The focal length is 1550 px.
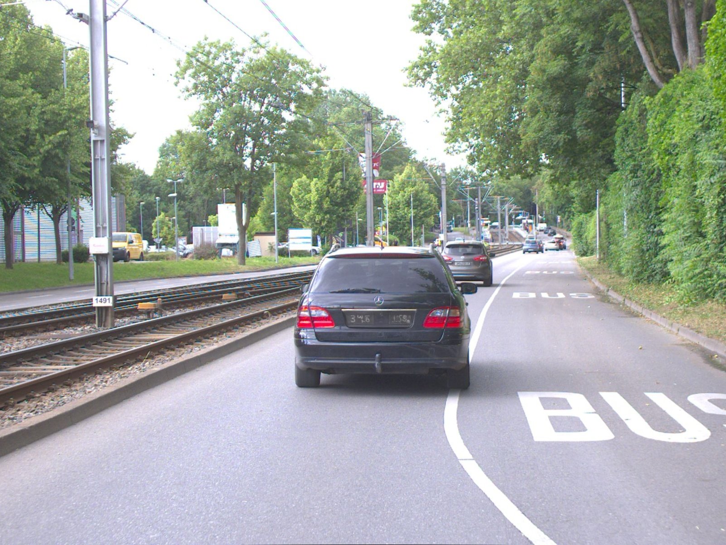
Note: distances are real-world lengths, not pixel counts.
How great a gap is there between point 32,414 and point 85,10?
1672 centimetres

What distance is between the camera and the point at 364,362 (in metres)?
14.5

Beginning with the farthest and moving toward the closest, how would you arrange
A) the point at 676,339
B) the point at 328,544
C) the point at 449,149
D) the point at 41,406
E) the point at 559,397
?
the point at 449,149 → the point at 676,339 → the point at 559,397 → the point at 41,406 → the point at 328,544

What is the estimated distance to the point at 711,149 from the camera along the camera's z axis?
28.7 metres

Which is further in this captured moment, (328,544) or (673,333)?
(673,333)

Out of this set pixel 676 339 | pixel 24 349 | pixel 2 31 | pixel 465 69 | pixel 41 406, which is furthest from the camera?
pixel 2 31

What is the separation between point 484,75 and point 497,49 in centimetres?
629

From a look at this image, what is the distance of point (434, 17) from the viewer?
2660 inches

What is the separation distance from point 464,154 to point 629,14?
78.2ft

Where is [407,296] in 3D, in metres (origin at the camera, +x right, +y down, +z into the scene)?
(0.42, 0.22, 14.56)

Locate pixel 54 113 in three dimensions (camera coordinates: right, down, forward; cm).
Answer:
(-1440, -736, 7258)

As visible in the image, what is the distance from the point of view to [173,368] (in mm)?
17015

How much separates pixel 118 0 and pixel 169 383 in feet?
43.4

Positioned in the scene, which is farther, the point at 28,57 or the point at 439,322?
the point at 28,57

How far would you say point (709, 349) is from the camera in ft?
73.1

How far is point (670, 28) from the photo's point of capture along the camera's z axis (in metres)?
43.4

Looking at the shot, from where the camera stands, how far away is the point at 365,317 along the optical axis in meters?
14.5

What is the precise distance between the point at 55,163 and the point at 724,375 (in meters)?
57.3

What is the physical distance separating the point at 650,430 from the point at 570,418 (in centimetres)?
104

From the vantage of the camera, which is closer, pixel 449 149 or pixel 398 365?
pixel 398 365

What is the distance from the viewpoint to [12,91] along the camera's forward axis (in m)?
65.5

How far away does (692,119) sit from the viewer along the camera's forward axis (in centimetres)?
3020

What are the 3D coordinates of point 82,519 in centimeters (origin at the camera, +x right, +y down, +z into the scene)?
(-153, 134, 848)
